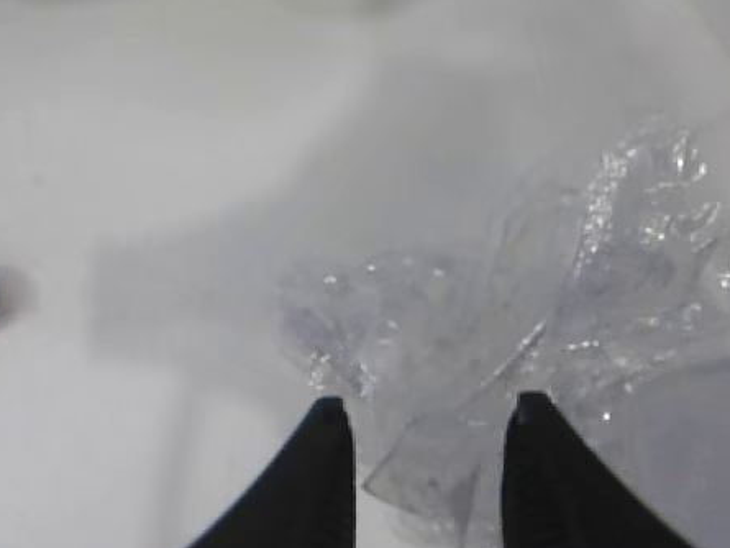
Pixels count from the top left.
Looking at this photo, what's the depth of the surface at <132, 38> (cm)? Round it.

It's roughly 17 cm from the lens.

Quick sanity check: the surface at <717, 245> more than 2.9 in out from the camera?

yes

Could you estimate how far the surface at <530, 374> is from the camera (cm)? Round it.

16 cm, roughly.

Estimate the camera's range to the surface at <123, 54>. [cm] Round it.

It's about 17 cm away.

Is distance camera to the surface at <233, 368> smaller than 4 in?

no

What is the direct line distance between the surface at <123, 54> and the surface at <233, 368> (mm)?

Roughly 70 mm.

